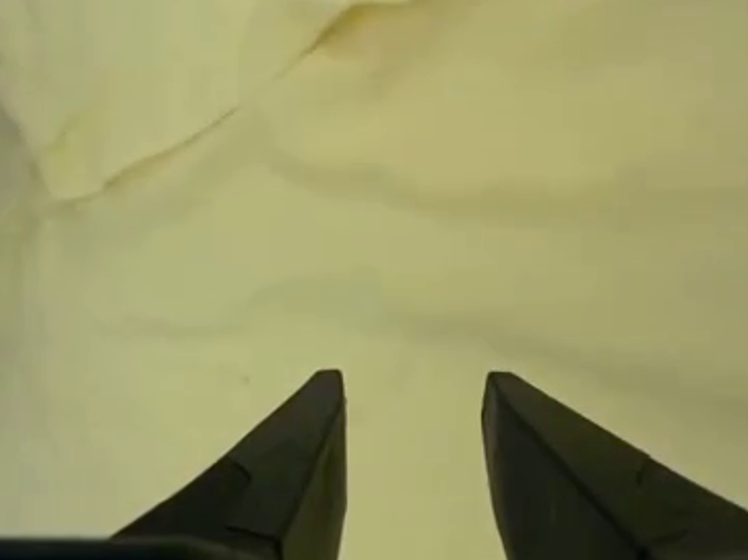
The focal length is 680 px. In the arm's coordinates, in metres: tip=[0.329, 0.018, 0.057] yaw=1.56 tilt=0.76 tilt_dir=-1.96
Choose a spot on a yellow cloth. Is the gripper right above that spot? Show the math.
Yellow cloth: at (594, 158)
Where the gripper would land: (585, 334)
Offset right in the image: about 0.000 m
Offset up in the image: about 0.041 m
Image right, in the arm's axes = (cos(yaw), sin(yaw)) = (cos(1.56), sin(1.56)) = (0.011, 1.000)
Image up, in the arm's axes = (-sin(yaw), cos(yaw)) = (-1.000, 0.011)
Move = offset right * image right + offset up * image up = 0.000 * (0.011, 1.000) + 0.041 * (-1.000, 0.011) = (-0.041, 0.000) m
New position = tip + move = (0.329, 0.018) + (-0.041, 0.000) = (0.288, 0.018) m
Distance to move = sqrt((-0.041)^2 + 0.000^2) = 0.041 m
Lined up (within 0.02 m)? 0.041 >= 0.02, so no
